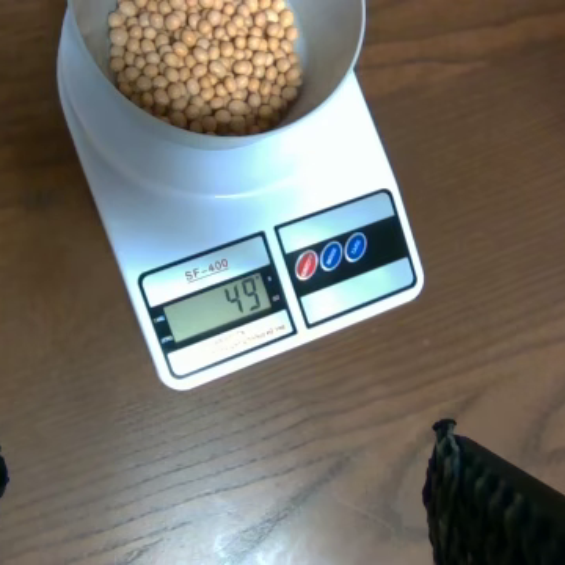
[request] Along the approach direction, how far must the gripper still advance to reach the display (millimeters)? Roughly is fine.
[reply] 156 mm
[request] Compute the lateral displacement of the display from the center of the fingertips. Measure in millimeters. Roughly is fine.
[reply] right by 8 mm
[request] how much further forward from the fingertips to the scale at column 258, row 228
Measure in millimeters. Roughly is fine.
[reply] 173 mm
